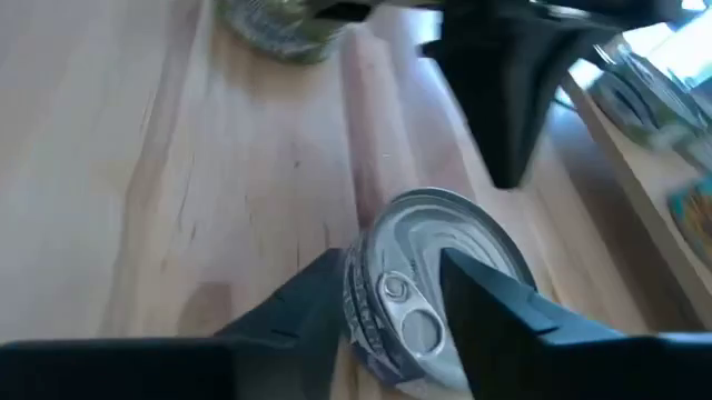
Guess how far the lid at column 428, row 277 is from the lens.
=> 14.4 cm
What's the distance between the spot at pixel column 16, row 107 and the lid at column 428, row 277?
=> 17.0 cm
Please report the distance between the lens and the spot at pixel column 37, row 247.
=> 11.5 cm
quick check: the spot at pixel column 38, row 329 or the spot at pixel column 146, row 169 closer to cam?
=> The spot at pixel column 38, row 329
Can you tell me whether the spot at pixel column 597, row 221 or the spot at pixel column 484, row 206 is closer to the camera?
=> The spot at pixel column 484, row 206
